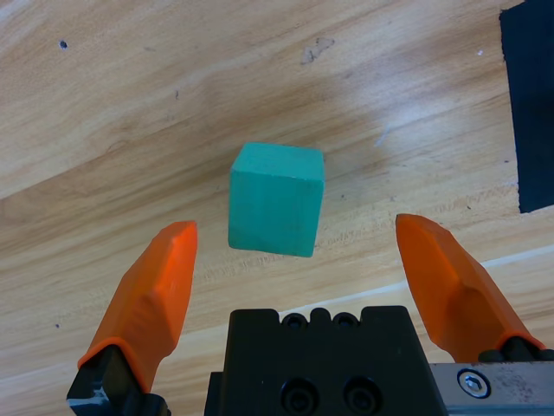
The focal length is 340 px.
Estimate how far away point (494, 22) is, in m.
0.144
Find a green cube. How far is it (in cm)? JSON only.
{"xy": [277, 198], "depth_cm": 14.8}
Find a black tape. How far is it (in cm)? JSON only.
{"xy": [531, 104], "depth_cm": 15.8}
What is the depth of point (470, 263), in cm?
9.8
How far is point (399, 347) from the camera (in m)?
0.068
